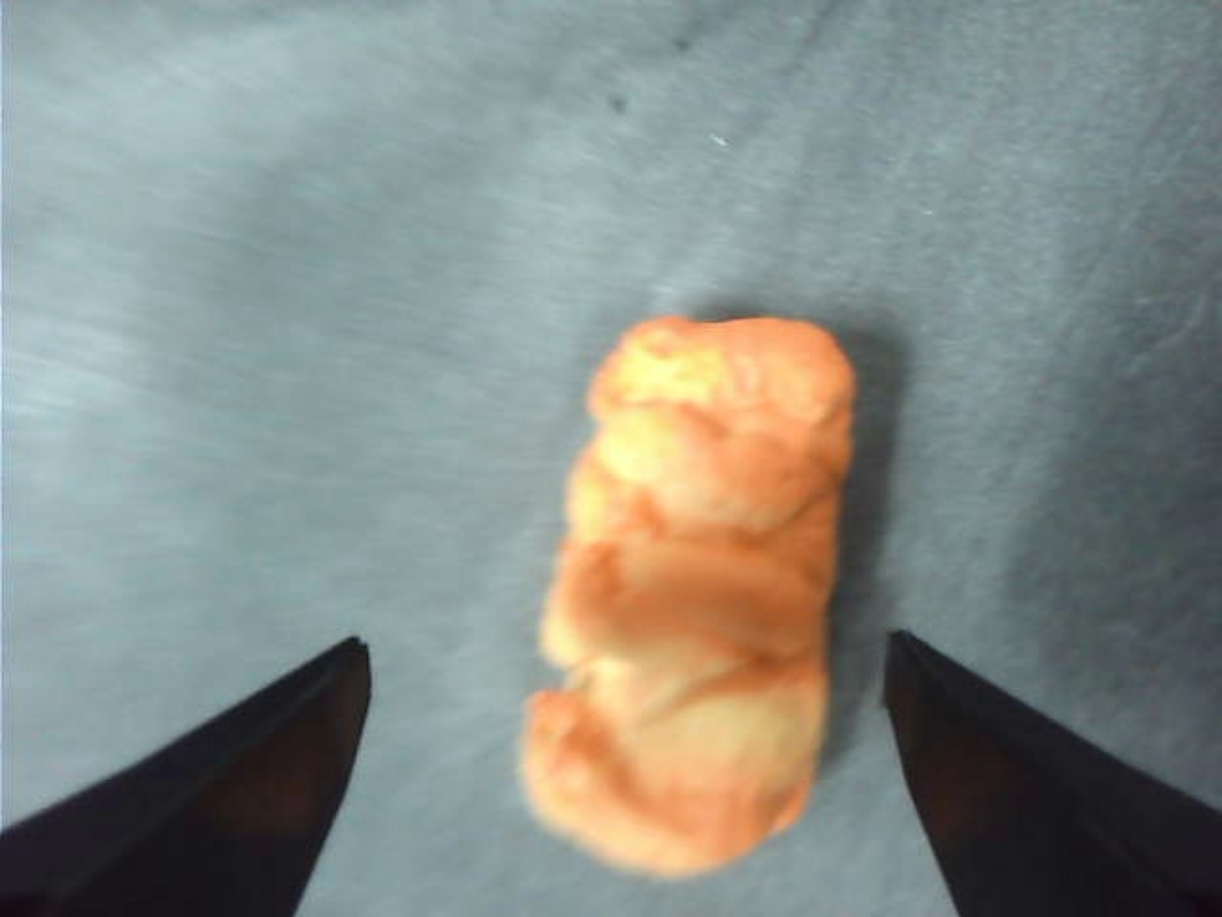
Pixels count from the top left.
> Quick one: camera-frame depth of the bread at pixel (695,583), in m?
approximately 0.165 m
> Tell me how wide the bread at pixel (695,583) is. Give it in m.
approximately 0.055 m
